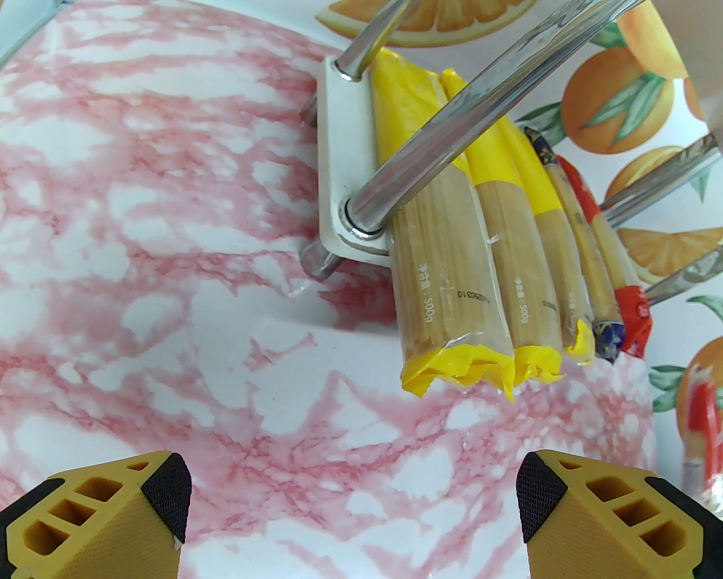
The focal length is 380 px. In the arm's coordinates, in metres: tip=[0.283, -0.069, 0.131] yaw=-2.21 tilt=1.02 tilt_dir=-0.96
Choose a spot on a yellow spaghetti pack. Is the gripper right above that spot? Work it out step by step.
Yellow spaghetti pack: pixel (453, 326)
Where the gripper would land: (226, 464)
Error right in the picture: about 0.082 m
Error up in the picture: about 0.066 m
Picture right, in the arm's axes = (cos(yaw), sin(yaw)) = (cos(-2.21), sin(-2.21)) = (-0.597, -0.803)
Picture up, in the arm's axes = (-sin(yaw), cos(yaw)) = (0.803, -0.597)
Move = error right * picture right + error up * picture up = 0.082 * (-0.597, -0.803) + 0.066 * (0.803, -0.597) = (0.004, -0.105) m
Target = tip + move = (0.283, -0.069) + (0.004, -0.105) = (0.287, -0.174) m
Distance to move = sqrt(0.004^2 + (-0.105)^2) = 0.105 m
Lined up (within 0.02 m)? 0.105 >= 0.02, so no
